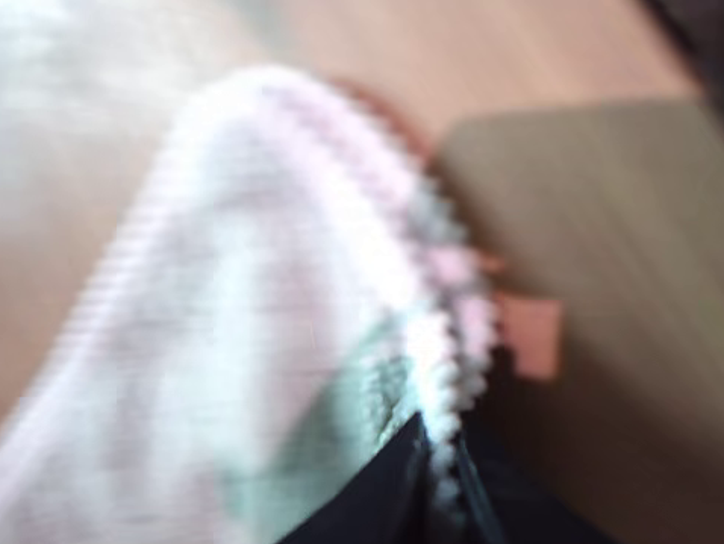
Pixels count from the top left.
Input: Range to point (x=714, y=100), in cm?
Output: 11.4
Input: So how far away from us is the tea towel seen at (x=258, y=306) in this picture, in cm?
Output: 16.7
Input: As seen in the photo, which lies farther from the camera: point (x=529, y=64) or point (x=282, y=267)?
Output: point (x=282, y=267)
